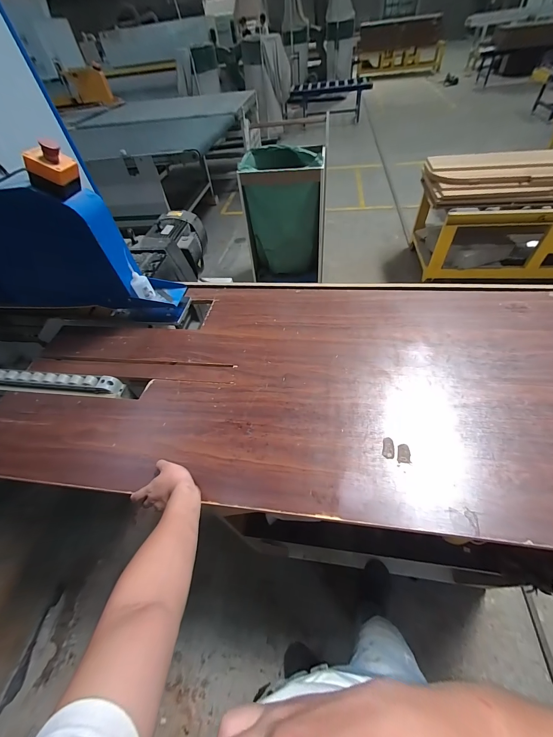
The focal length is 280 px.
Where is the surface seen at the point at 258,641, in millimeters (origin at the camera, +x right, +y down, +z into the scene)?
(-70, 1040, 1084)

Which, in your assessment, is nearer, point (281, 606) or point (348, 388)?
point (348, 388)

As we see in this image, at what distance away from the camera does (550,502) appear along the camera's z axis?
0.514 meters

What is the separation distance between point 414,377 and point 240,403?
1.420ft

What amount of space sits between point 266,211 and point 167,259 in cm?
109.3

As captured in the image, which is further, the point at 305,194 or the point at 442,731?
the point at 305,194

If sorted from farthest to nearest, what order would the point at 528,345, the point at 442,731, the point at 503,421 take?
the point at 528,345, the point at 503,421, the point at 442,731

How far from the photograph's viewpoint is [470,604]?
106.1 cm

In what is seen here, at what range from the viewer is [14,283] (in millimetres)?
998

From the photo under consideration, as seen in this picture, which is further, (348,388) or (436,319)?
(436,319)

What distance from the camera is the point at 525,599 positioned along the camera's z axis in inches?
41.53

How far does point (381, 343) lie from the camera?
769 mm

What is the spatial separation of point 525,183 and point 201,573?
2874 mm

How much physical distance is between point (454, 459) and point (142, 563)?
1.901 ft

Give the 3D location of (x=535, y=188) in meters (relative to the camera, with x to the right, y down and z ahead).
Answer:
(1.654, -1.151, 1.822)

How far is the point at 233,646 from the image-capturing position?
1071mm

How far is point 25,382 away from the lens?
801mm

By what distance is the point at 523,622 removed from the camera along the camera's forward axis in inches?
40.05

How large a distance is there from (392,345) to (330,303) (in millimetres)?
242

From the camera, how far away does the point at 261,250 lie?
7.153 ft

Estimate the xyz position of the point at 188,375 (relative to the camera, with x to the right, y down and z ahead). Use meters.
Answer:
(-0.239, 0.019, 0.771)

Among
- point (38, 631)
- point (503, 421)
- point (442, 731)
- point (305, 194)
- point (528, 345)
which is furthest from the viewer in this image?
point (305, 194)

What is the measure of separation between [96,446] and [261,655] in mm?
1044
